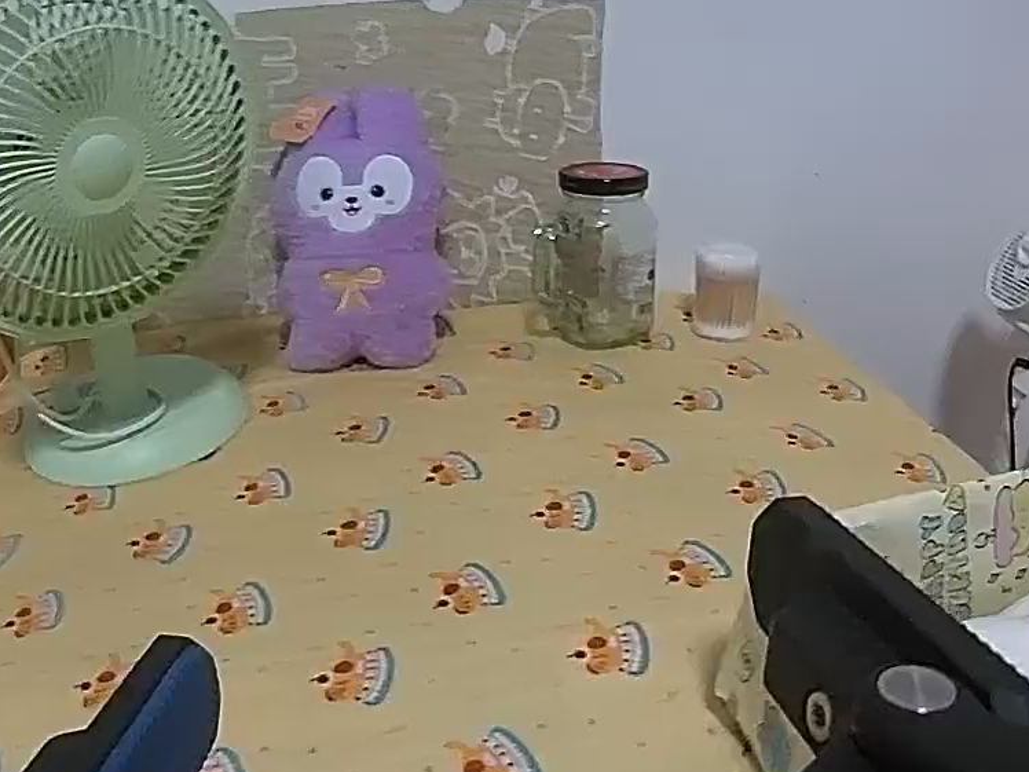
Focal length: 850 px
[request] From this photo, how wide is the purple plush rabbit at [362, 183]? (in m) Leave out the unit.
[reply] 0.124
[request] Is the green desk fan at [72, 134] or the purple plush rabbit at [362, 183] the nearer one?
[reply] green desk fan
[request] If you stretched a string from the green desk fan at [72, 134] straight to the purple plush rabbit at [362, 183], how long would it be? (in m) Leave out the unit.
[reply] 0.271
